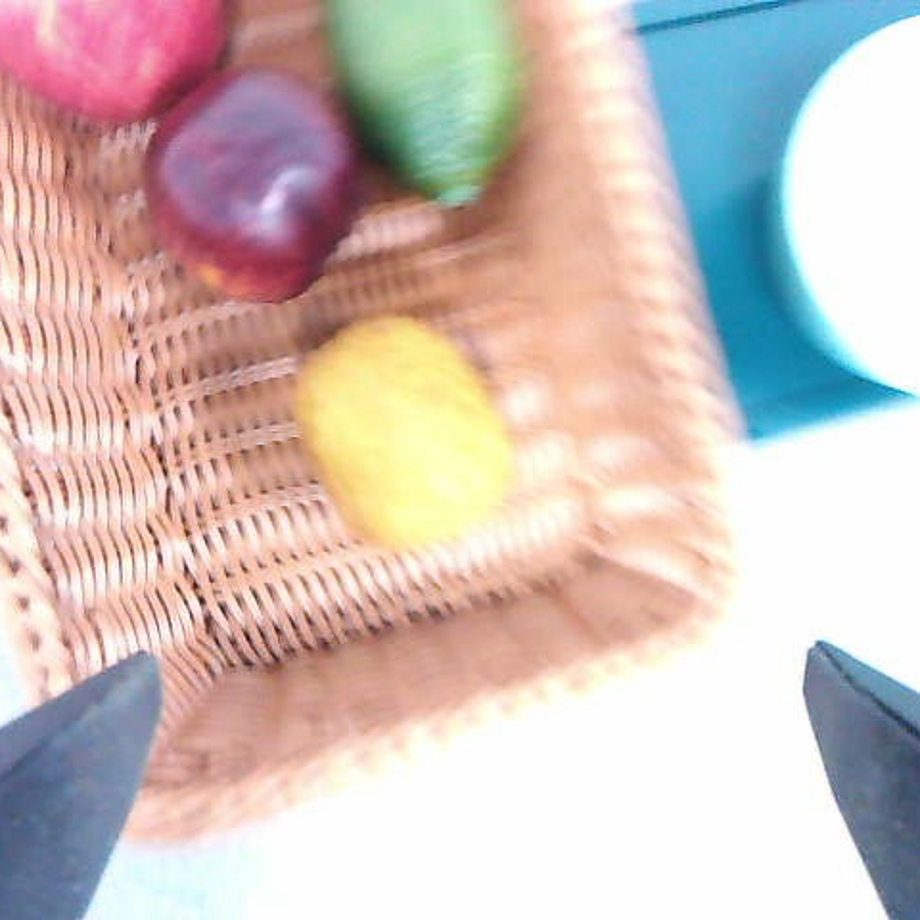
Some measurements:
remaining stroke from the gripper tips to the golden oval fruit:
12.0 cm.
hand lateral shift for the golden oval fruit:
2.3 cm to the left.
